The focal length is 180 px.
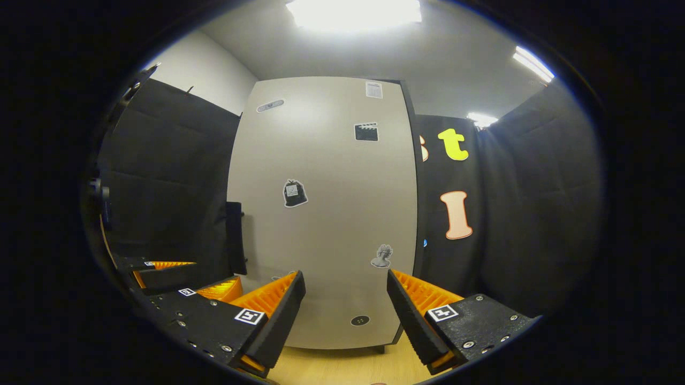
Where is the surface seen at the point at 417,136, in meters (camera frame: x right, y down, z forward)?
(0.148, -0.136, 0.296)

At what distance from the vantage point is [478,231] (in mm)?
698

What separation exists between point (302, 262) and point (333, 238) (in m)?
0.067

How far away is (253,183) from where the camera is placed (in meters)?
0.244

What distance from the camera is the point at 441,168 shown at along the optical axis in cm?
85.3

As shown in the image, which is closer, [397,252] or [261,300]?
[261,300]

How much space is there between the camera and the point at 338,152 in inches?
10.61

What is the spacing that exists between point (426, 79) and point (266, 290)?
1968 millimetres

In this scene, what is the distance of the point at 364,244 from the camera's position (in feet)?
0.859

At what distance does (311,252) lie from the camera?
248 millimetres

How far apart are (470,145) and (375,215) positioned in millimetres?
1081

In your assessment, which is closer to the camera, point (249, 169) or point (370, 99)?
point (249, 169)

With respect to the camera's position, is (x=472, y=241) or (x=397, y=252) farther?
(x=472, y=241)

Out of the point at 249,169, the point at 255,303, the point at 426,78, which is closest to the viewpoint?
the point at 255,303

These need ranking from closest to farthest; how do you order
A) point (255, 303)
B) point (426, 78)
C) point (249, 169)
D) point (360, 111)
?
point (255, 303) → point (249, 169) → point (360, 111) → point (426, 78)

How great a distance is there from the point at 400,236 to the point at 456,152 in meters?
0.943

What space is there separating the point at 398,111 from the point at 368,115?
75 millimetres

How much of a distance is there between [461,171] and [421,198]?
79.9 centimetres

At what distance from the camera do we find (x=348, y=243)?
25.8 centimetres

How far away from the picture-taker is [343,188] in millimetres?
265

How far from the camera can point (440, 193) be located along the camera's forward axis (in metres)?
0.811

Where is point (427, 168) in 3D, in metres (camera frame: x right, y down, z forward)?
(0.473, -0.178, 0.865)

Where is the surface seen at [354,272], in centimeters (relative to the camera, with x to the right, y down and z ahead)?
(1.8, 14.1, 25.5)
